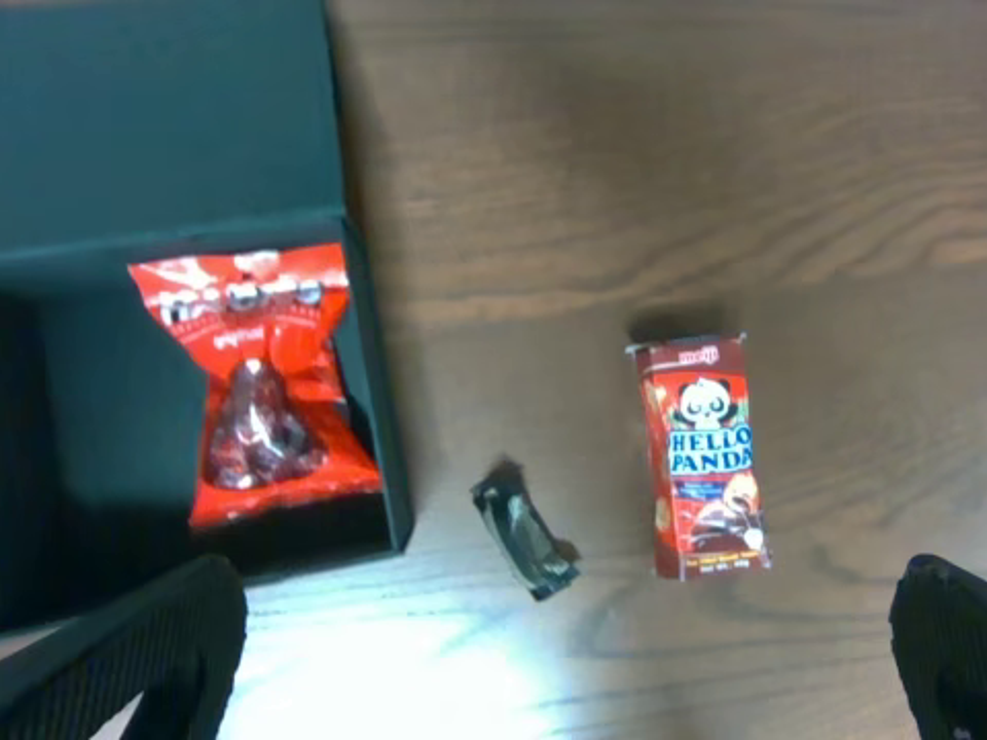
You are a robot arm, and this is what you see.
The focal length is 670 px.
**Is the Hello Panda box near (710, 537)'s width bigger than 12 cm? Answer in JSON.**
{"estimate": false}

**Estimate the physical length of the Hello Panda box near (710, 537) from the picture. In centimetres, please. Answer in JSON.**
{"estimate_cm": 14.0}

